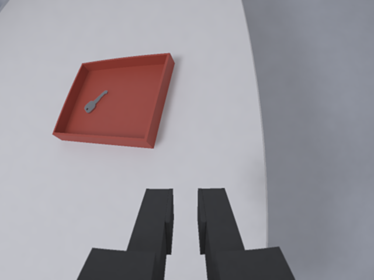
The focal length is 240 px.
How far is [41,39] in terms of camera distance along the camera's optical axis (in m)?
0.515

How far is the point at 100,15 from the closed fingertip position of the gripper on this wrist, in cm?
49.9

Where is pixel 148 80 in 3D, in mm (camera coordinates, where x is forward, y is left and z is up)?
(335, 55, 87)

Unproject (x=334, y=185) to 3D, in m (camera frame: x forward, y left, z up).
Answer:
(0.794, -0.575, -0.175)

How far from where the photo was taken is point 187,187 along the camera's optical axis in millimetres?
261

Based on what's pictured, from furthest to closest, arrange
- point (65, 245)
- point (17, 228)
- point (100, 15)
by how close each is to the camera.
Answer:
point (100, 15), point (17, 228), point (65, 245)

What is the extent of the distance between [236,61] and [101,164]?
23.2 centimetres

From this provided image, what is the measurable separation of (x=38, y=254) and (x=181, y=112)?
11.49 inches

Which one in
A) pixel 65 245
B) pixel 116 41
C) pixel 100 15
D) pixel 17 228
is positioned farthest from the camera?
pixel 100 15

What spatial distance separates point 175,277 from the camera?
0.732 feet

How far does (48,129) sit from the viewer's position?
36.1 cm

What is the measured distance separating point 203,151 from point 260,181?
0.239 feet

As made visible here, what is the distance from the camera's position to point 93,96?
0.354 metres

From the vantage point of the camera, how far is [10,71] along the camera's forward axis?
503 millimetres

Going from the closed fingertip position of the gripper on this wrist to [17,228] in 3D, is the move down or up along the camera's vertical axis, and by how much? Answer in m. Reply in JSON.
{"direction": "down", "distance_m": 0.107}

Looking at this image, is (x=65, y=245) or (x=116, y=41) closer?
(x=65, y=245)

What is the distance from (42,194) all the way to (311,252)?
0.858 m

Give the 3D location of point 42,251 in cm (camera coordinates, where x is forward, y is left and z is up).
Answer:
(27.2, 20.7, -16.1)

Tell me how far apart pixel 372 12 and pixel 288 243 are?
149.8cm

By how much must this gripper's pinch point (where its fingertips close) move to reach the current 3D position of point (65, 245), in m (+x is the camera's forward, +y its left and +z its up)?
(0.130, 0.161, -0.104)

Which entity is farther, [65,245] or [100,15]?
[100,15]

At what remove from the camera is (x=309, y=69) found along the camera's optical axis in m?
1.017

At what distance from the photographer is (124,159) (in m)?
0.296

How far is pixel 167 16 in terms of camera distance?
0.394 m

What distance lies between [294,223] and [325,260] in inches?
7.59
